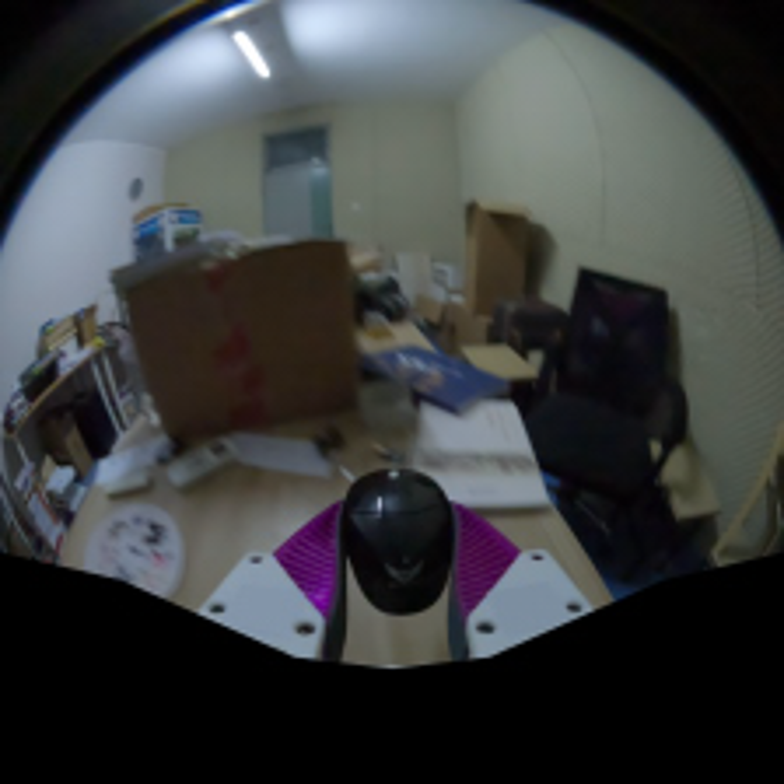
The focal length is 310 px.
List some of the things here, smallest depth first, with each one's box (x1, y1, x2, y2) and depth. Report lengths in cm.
- open notebook: [413, 402, 550, 508]; 42.5 cm
- white remote control: [168, 438, 234, 490]; 44.6 cm
- cardboard box: [112, 242, 360, 441]; 46.8 cm
- white paper sheet: [231, 434, 332, 480]; 47.4 cm
- white paper sheet: [416, 402, 532, 458]; 48.7 cm
- blue book: [364, 346, 508, 413]; 60.9 cm
- black office chair: [525, 270, 690, 578]; 96.3 cm
- cardboard box: [466, 203, 532, 315]; 177.6 cm
- cardboard box: [133, 203, 203, 262]; 220.6 cm
- cardboard box: [438, 301, 490, 354]; 241.2 cm
- cardboard box: [413, 294, 444, 326]; 288.8 cm

